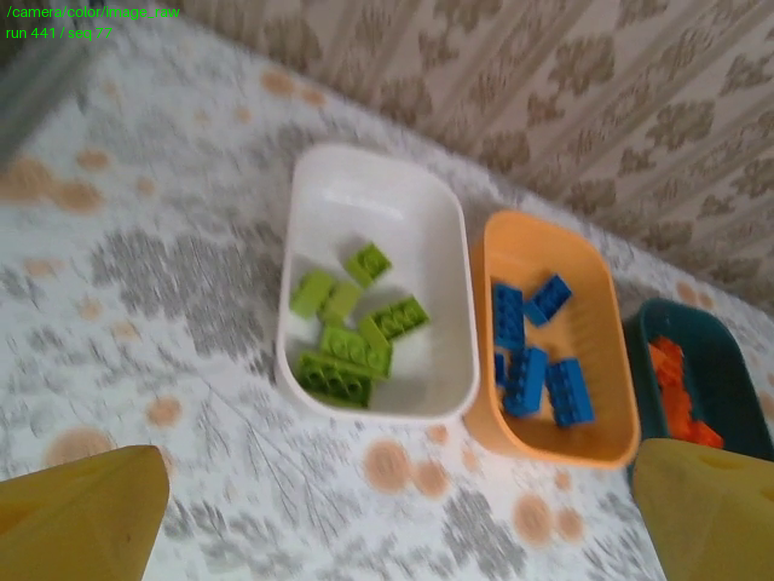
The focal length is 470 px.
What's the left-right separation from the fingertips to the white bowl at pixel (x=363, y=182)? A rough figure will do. Left: 3 cm
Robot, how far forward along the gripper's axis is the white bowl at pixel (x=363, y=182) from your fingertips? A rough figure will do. Roughly 39 cm
